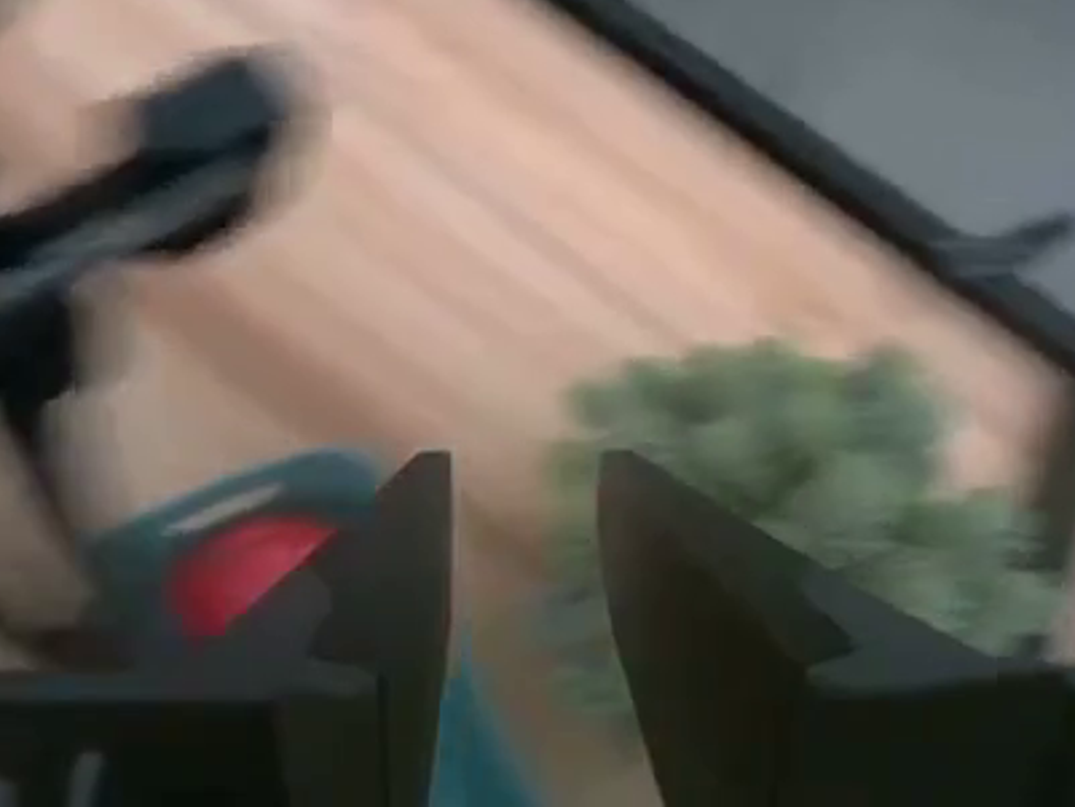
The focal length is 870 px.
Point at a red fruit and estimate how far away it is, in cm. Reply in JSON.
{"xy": [231, 569], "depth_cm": 26.6}
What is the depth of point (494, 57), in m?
0.449
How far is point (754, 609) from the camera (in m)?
0.065
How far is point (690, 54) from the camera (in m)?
0.462
